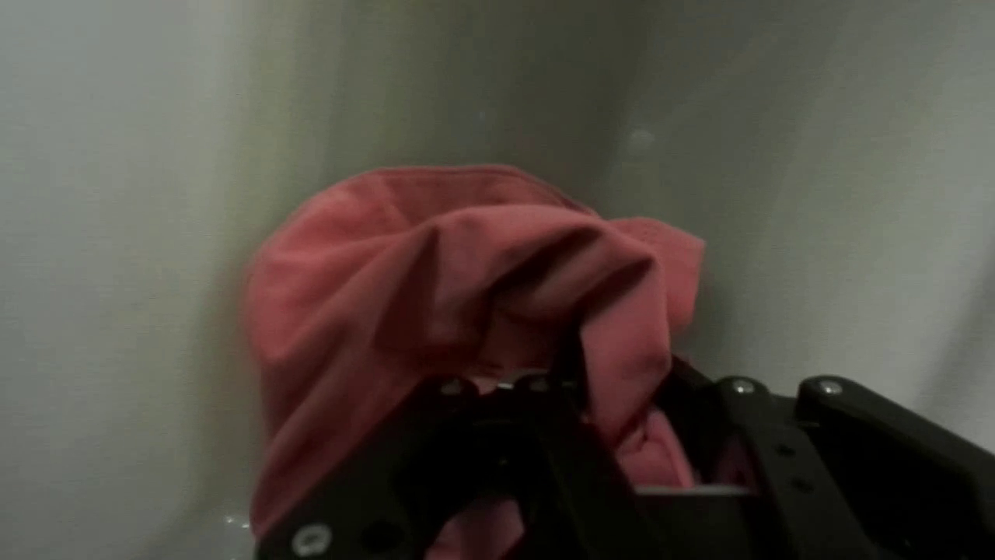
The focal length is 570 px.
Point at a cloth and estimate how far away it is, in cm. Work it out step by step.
Location: (430, 271)
Opposite edges: (254, 354), (669, 339)
Apparent span = √((669 - 254)² + (354 - 339)²) = 415 px
Real span ≈ 11.2 cm
Distance = focal length · real span / apparent span = 570 · 11.2 / 415 = 15.4 cm
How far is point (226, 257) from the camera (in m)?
0.169
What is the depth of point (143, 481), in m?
0.175
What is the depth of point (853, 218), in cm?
15.8
